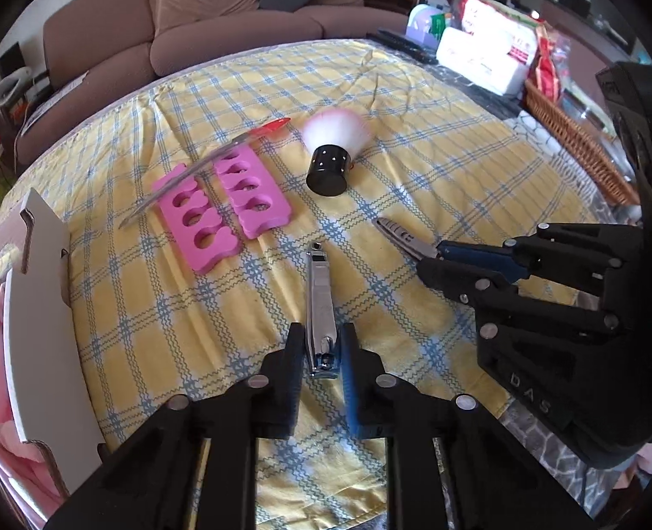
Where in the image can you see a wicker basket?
(576, 141)

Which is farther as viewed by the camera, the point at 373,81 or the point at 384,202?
the point at 373,81

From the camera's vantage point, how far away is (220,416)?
0.06m

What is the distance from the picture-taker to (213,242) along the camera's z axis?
136mm

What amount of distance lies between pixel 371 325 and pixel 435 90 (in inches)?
13.42

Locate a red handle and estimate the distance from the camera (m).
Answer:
(213,158), 0.169 m

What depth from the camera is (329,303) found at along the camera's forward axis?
123 millimetres

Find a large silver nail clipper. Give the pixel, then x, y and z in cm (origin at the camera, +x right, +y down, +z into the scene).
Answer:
(320, 311), at (-0.3, 2.2, 12.0)

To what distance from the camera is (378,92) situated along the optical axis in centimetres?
25.6

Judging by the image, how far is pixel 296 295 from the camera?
13.3 cm

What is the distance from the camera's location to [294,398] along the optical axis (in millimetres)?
73

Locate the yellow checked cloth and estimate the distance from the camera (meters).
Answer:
[407, 171], 0.188 meters

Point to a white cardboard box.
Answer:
(39, 311)

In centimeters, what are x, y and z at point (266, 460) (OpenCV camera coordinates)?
(-2.6, 8.9, 9.2)

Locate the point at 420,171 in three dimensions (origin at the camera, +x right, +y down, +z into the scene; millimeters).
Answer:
(76, -75, 191)

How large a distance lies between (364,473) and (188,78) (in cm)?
45.8

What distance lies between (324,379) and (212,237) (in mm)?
101

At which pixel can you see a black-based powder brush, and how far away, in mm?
(331, 149), 158 mm

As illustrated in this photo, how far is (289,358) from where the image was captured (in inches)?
3.60

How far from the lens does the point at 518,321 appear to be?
0.07 m

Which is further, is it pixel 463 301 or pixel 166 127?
pixel 166 127

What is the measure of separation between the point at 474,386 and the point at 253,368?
0.12 meters

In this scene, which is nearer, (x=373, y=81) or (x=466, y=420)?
(x=466, y=420)
